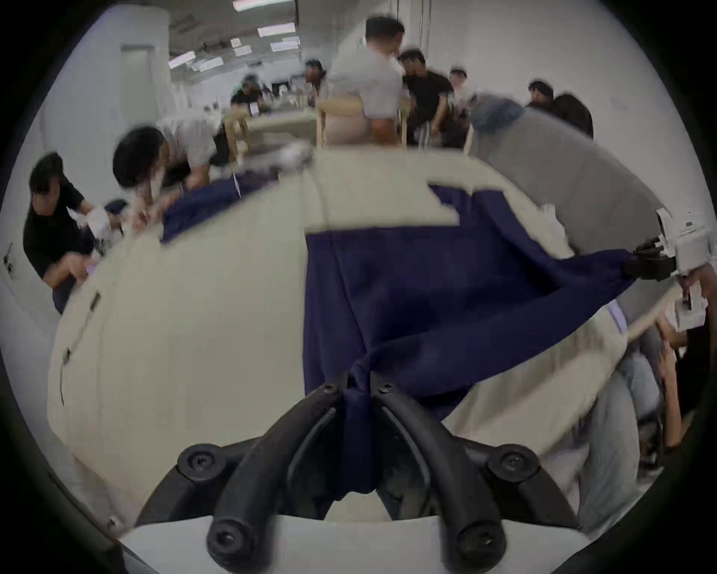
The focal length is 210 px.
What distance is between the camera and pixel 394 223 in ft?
1.45

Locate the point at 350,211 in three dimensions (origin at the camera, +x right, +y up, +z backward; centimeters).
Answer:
(-2.0, 17.4, -46.5)

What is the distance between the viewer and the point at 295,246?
389 mm

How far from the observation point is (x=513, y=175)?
691mm

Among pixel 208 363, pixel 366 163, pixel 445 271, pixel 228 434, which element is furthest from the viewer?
pixel 366 163

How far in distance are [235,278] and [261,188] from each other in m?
0.35

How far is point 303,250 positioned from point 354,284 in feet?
0.44

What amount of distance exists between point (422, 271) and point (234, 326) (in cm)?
30.7

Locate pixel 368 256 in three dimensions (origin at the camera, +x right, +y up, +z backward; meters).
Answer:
(0.015, 0.052, -0.349)

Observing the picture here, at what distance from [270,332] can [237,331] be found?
54mm

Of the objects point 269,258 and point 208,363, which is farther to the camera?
point 269,258

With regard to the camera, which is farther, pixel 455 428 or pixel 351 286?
pixel 351 286

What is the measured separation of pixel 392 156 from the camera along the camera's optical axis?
75.1 centimetres

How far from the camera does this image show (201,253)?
14.96 inches

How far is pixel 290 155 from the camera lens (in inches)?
23.71

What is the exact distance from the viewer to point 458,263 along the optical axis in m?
0.35

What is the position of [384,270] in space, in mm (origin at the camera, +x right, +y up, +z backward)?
(40, 27, -331)

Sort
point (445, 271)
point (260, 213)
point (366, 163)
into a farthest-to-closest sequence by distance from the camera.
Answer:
1. point (366, 163)
2. point (260, 213)
3. point (445, 271)

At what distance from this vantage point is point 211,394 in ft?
0.72

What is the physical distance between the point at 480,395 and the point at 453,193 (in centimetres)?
54.1

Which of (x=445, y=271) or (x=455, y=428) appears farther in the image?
(x=445, y=271)

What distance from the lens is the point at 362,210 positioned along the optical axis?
1.539 feet

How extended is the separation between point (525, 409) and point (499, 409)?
0.05 metres
